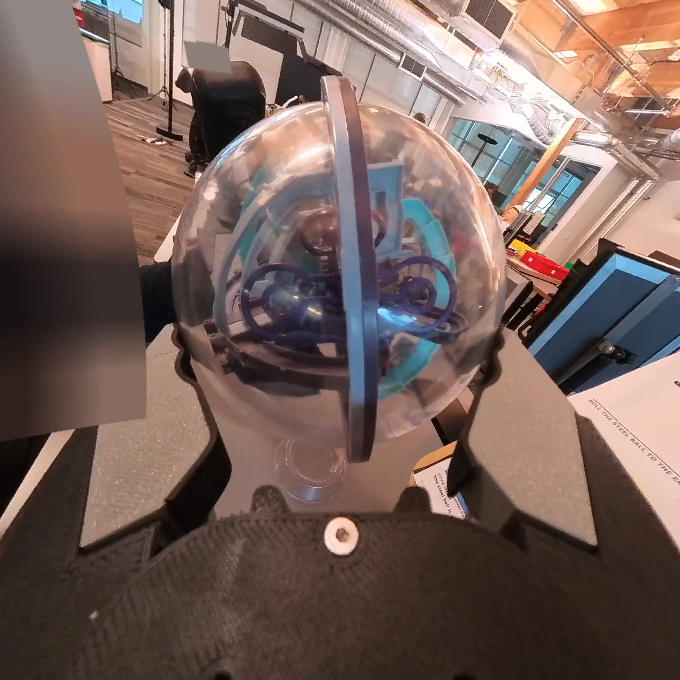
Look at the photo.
Tell me the distance from the camera to pixel (548, 460).

about 3 inches

Tell me the distance from the camera to pixel (376, 309).

about 3 inches

Tell me the distance from the camera to pixel (37, 469).

about 12 inches

Tell me the distance from the camera to pixel (181, 157).

about 156 inches

Tell me the distance from the camera to pixel (238, 13).

about 47 inches

Tell me the distance from the camera to pixel (67, 548).

about 2 inches

Q: distance between pixel (548, 460) and pixel (376, 309)?

about 2 inches

Pixel (332, 602) to pixel (37, 469), how far?

about 17 inches

